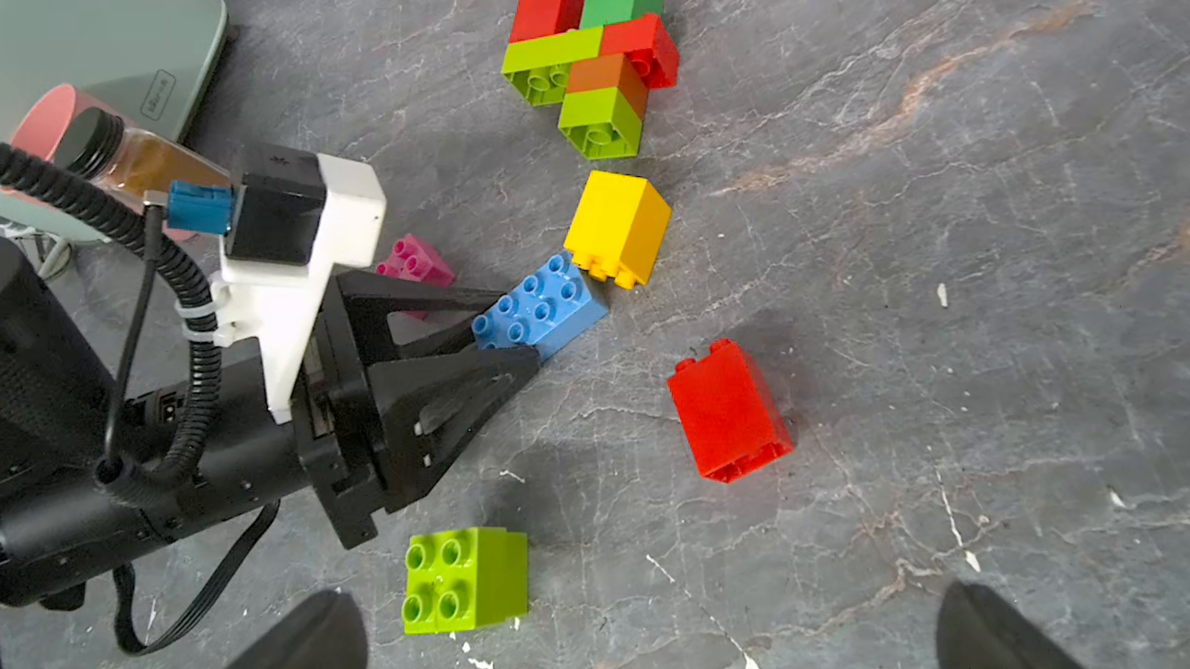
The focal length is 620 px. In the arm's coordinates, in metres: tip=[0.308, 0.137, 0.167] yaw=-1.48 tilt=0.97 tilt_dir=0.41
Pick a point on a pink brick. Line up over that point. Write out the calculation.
Pink brick: at (416, 261)
Spot straight below the gripper: (831, 595)
Gap right in the picture ≈ -0.205 m
Gap up in the picture ≈ 0.153 m
Picture right, in the arm's axes = (cos(yaw), sin(yaw)) = (cos(-1.48), sin(-1.48)) = (0.091, -0.996)
Picture up, in the arm's axes = (-sin(yaw), cos(yaw)) = (0.996, 0.091)
Move = gap right × picture right + gap up × picture up = -0.205 × (0.091, -0.996) + 0.153 × (0.996, 0.091) = (0.134, 0.218) m
Target = tip + move = (0.308, 0.137) + (0.134, 0.218) = (0.442, 0.355) m
Distance to move = √(0.134² + 0.218²) = 0.256 m
Already lined up (within 0.02 m)? 0.256 ≥ 0.02, so no
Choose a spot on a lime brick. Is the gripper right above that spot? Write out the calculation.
Lime brick: at (466, 579)
Spot straight below the gripper: (831, 595)
Gap right in the picture ≈ -0.119 m
Gap up in the picture ≈ 0.004 m
Picture right, in the arm's axes = (cos(yaw), sin(yaw)) = (cos(-1.48), sin(-1.48)) = (0.091, -0.996)
Picture up, in the arm's axes = (-sin(yaw), cos(yaw)) = (0.996, 0.091)
Move = gap right × picture right + gap up × picture up = -0.119 × (0.091, -0.996) + 0.004 × (0.996, 0.091) = (-0.007, 0.119) m
Target = tip + move = (0.308, 0.137) + (-0.007, 0.119) = (0.301, 0.256) m
Distance to move = √((-0.007)² + 0.119²) = 0.119 m
Lined up (within 0.02 m)? 0.119 ≥ 0.02, so no
